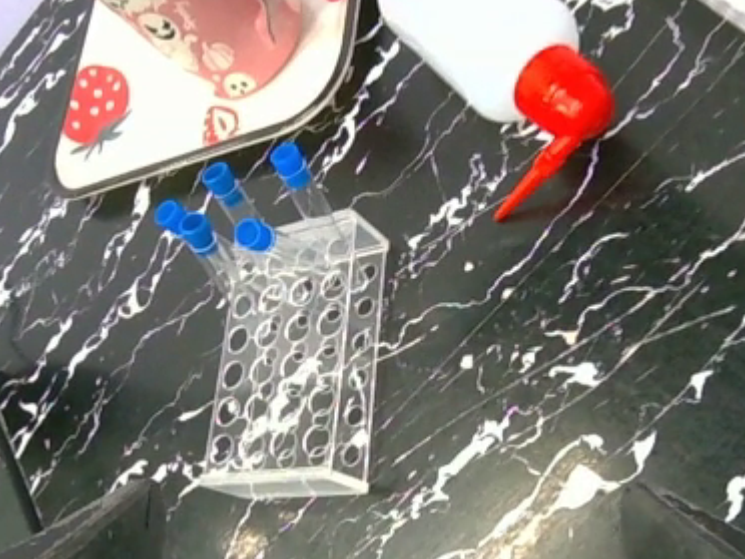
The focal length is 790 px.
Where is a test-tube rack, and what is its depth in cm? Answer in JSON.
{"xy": [291, 435], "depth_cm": 39.6}
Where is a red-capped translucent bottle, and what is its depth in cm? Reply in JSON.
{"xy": [485, 27], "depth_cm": 34.6}
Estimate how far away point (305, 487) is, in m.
0.370
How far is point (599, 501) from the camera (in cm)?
30.9
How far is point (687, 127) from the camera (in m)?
0.338
